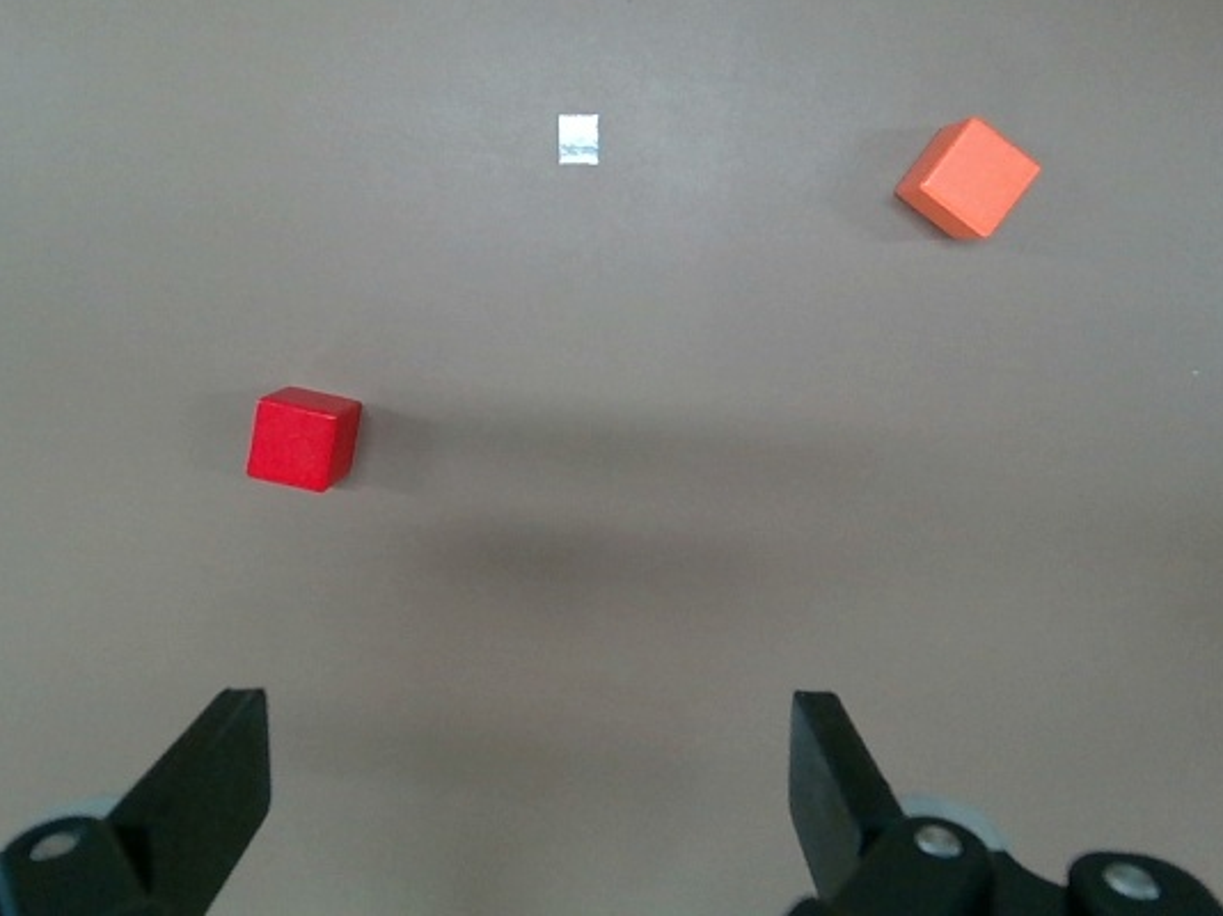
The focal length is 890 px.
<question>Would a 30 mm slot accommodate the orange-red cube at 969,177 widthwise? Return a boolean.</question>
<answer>false</answer>
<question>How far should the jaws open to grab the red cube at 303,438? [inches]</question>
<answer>2.4 in</answer>
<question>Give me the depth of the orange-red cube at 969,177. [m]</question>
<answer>0.492 m</answer>
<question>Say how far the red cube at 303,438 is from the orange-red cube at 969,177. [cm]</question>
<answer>41.1 cm</answer>
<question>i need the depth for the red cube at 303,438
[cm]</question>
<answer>52.7 cm</answer>
